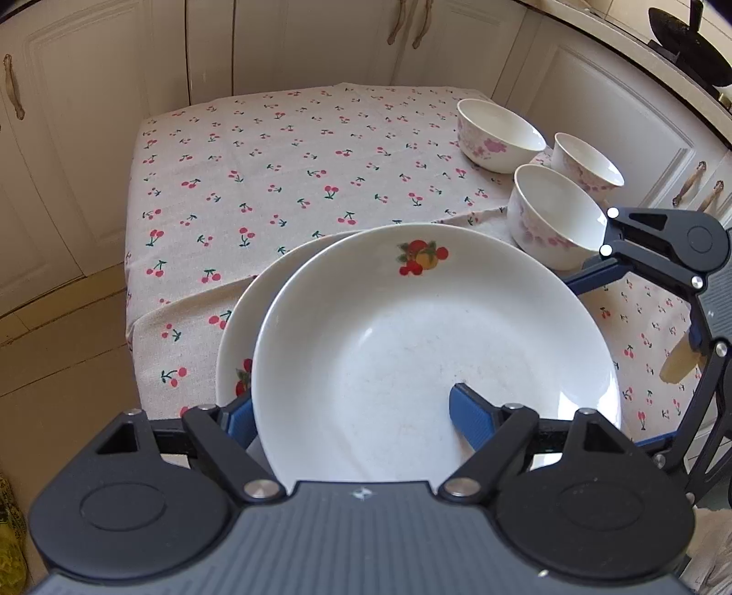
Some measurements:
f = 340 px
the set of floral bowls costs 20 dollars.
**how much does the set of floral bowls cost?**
it costs 20 dollars.

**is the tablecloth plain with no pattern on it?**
no, it's patterned

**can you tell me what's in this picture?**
a gripper is holding a white plate with a fruit design over a cherry-print tablecloth, with another plate beneath it, some floral bowls nearby and white kitchen cabinets around.

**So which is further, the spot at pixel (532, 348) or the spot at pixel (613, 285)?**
spot at pixel (613, 285)

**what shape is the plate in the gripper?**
it's round.

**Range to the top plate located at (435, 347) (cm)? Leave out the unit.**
17.3

